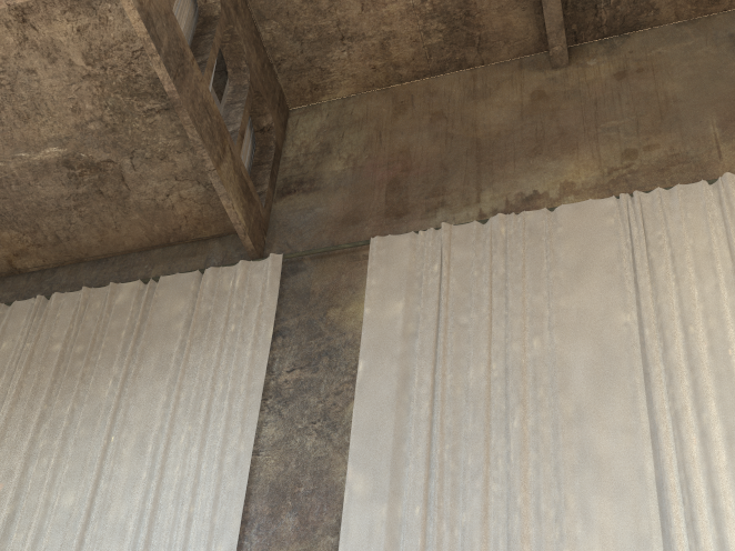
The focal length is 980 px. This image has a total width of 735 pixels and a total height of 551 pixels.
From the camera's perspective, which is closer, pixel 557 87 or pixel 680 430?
pixel 680 430

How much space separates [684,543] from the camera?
713 centimetres

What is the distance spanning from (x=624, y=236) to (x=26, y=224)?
675 cm

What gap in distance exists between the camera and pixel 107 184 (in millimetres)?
11022

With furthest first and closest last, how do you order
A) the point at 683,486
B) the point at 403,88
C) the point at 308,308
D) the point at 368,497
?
the point at 403,88, the point at 308,308, the point at 368,497, the point at 683,486

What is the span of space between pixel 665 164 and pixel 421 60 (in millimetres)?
3456

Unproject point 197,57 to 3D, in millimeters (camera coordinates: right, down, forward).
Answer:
(-1773, -2228, 10447)

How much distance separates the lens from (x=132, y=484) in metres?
8.94

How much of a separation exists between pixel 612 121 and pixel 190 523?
242 inches

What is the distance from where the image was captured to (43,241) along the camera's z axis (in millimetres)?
11700

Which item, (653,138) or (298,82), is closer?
(653,138)

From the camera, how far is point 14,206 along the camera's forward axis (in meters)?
11.3

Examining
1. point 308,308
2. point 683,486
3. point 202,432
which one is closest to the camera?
point 683,486

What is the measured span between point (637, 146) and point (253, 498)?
211 inches

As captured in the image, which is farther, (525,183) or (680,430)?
(525,183)

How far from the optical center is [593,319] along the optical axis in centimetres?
885

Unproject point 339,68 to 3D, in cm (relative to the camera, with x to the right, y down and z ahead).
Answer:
(-36, -249, 1244)

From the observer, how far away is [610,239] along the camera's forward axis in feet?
31.0

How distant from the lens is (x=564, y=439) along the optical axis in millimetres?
8002

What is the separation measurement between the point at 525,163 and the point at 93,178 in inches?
186

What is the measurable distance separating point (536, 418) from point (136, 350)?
14.5 feet

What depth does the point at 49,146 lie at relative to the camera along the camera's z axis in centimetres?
1068

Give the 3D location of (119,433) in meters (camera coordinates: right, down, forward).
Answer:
(-2.46, 1.55, 9.43)
